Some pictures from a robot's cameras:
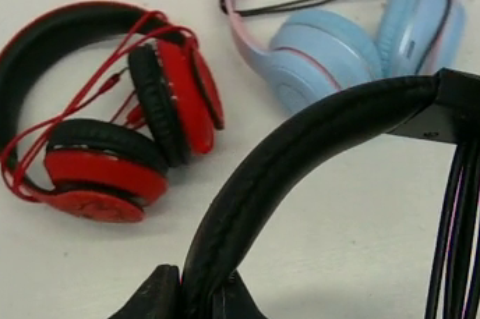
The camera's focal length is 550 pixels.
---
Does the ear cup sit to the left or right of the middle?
left
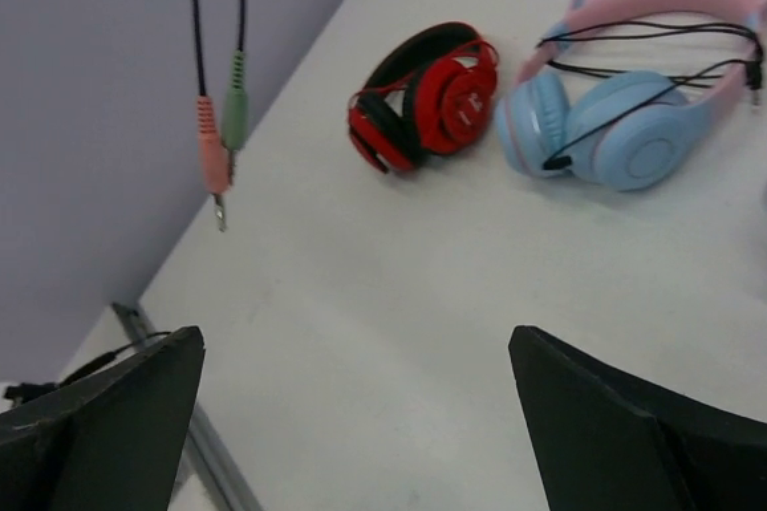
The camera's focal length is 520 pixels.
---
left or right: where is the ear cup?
right
